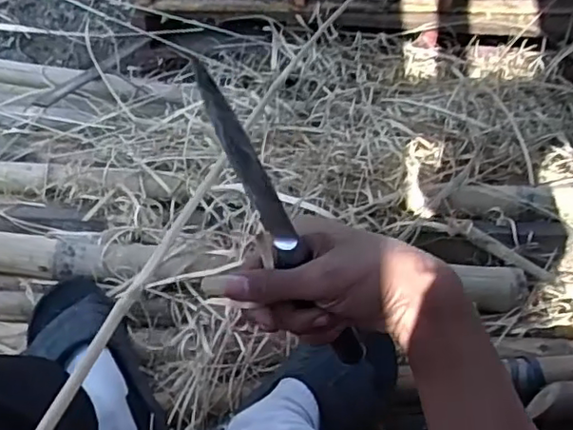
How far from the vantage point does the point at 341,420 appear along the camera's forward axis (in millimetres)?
664

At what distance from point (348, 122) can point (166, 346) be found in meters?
0.471

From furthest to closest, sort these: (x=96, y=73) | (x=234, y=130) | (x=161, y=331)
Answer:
(x=96, y=73) → (x=161, y=331) → (x=234, y=130)

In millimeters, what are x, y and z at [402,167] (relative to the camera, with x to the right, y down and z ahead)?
(165, -67, 882)

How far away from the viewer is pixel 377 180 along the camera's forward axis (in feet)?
2.904

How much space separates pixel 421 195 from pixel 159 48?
71.0 centimetres

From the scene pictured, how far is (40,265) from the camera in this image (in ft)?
2.621

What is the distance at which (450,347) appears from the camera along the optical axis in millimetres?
362

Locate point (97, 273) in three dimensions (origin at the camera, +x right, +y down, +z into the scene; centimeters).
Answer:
(-24.5, 7.6, 79.1)

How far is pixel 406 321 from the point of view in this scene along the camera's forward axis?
1.195 ft

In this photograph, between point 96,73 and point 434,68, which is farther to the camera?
point 434,68

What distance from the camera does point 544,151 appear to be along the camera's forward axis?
0.976 meters

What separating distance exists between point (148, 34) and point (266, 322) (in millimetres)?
1066

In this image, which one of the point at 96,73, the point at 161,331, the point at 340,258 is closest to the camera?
the point at 340,258

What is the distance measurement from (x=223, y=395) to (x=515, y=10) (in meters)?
0.937

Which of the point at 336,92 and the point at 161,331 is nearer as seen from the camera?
the point at 161,331

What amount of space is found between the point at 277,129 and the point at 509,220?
377 mm

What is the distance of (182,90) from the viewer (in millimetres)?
1091

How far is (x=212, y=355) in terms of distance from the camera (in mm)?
707

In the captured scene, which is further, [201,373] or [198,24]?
[198,24]

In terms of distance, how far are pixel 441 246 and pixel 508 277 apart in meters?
0.091

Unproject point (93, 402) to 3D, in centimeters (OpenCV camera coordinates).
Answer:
(-18.7, 18.2, 59.3)

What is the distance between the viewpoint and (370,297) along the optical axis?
34.9 centimetres
